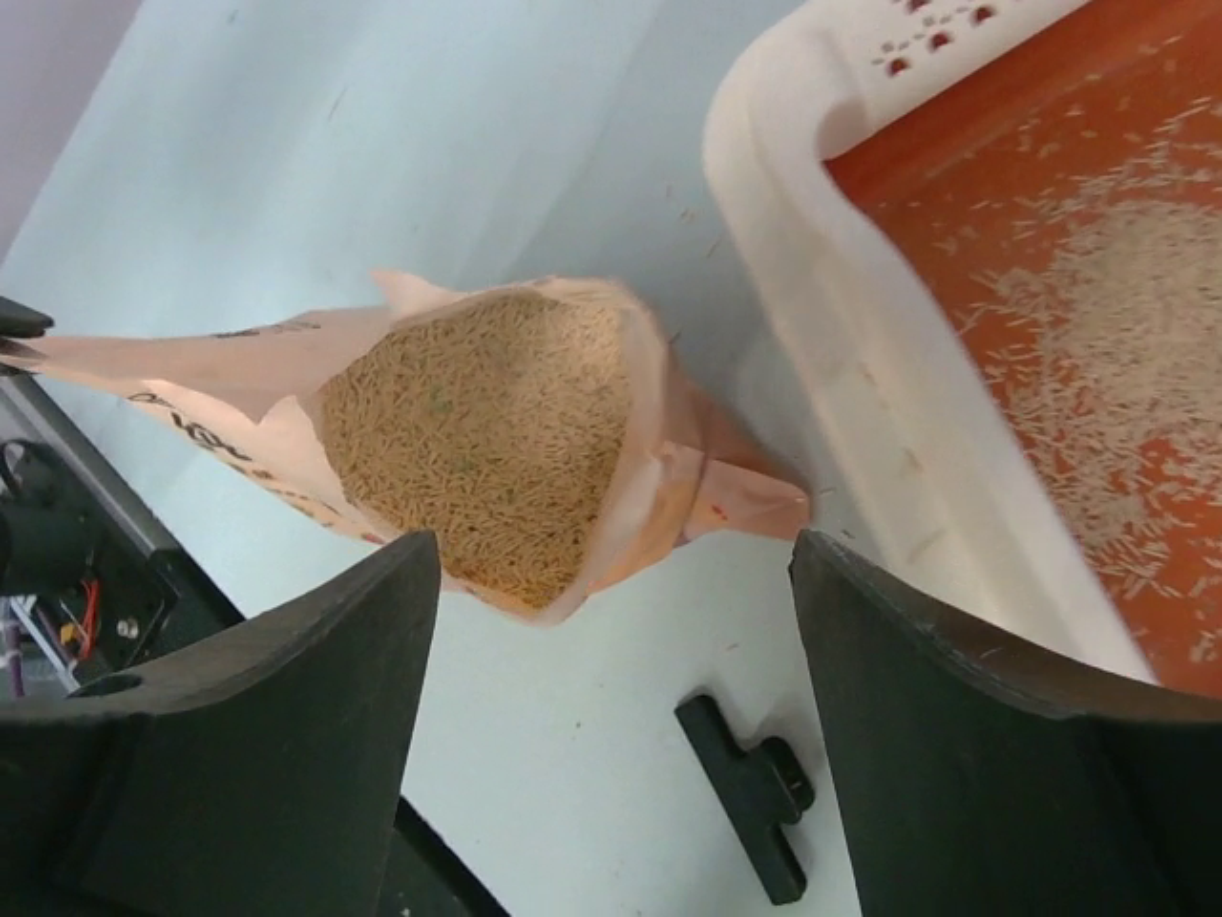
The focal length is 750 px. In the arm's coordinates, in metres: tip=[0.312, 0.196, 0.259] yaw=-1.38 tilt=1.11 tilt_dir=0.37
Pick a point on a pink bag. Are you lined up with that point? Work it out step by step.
Pink bag: at (239, 390)
Going straight down, the gripper lands at: (788, 580)
Gap right in the picture ≈ -0.102 m
Gap up in the picture ≈ 0.043 m
Picture right, in the arm's axes = (cos(yaw), sin(yaw)) = (cos(-1.38), sin(-1.38)) = (0.190, -0.982)
Picture up, in the arm's axes = (-sin(yaw), cos(yaw)) = (0.982, 0.190)
Move = gap right × picture right + gap up × picture up = -0.102 × (0.190, -0.982) + 0.043 × (0.982, 0.190) = (0.023, 0.108) m
Goal = tip + move = (0.312, 0.196) + (0.023, 0.108) = (0.335, 0.304) m
Distance to move = √(0.023² + 0.108²) = 0.110 m
Lined up (within 0.02 m)? 0.110 ≥ 0.02, so no
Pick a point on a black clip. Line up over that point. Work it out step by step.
Black clip: at (766, 791)
Going straight down, the gripper lands at: (788, 580)
Gap right in the picture ≈ -0.014 m
Gap up in the picture ≈ -0.099 m
Picture right, in the arm's axes = (cos(yaw), sin(yaw)) = (cos(-1.38), sin(-1.38)) = (0.190, -0.982)
Picture up, in the arm's axes = (-sin(yaw), cos(yaw)) = (0.982, 0.190)
Move = gap right × picture right + gap up × picture up = -0.014 × (0.190, -0.982) + (-0.099) × (0.982, 0.190) = (-0.100, -0.005) m
Goal = tip + move = (0.312, 0.196) + (-0.100, -0.005) = (0.212, 0.191) m
Distance to move = √((-0.100)² + (-0.005)²) = 0.100 m
Lined up already (within 0.02 m)? 0.100 ≥ 0.02, so no
